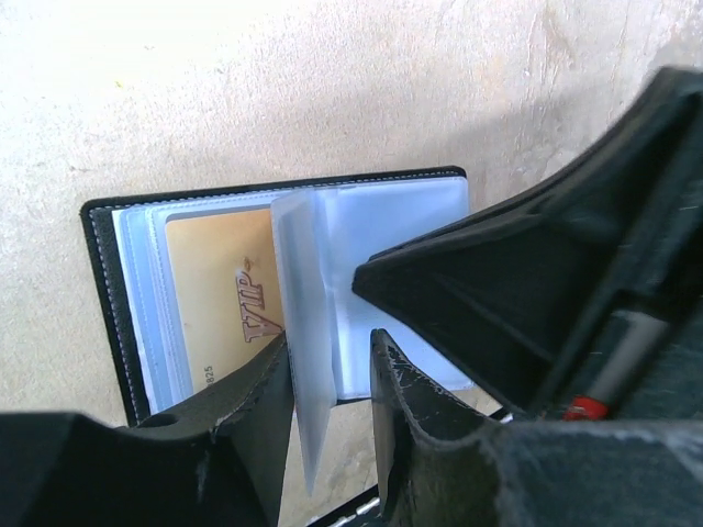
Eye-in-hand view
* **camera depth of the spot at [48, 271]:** 148 mm
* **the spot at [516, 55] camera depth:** 216 mm
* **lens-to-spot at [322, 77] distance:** 177 mm
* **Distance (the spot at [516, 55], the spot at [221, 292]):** 186 mm
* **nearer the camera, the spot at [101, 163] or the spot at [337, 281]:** the spot at [101, 163]
